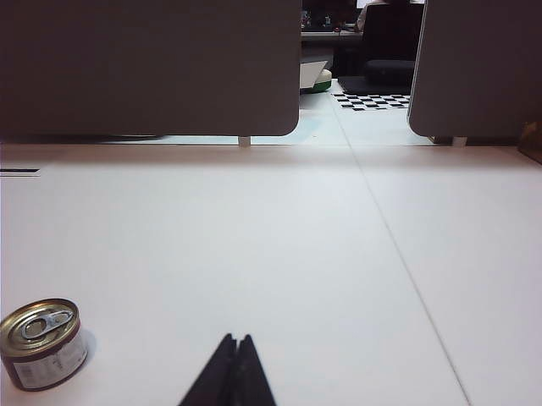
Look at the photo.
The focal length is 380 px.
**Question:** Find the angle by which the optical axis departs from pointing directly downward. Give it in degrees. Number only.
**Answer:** 62

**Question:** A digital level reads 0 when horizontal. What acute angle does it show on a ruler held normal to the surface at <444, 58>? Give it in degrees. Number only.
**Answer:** 5

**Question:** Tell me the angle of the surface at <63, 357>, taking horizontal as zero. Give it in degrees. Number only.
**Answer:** 90

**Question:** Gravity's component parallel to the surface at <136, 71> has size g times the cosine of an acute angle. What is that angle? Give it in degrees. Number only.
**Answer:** 3

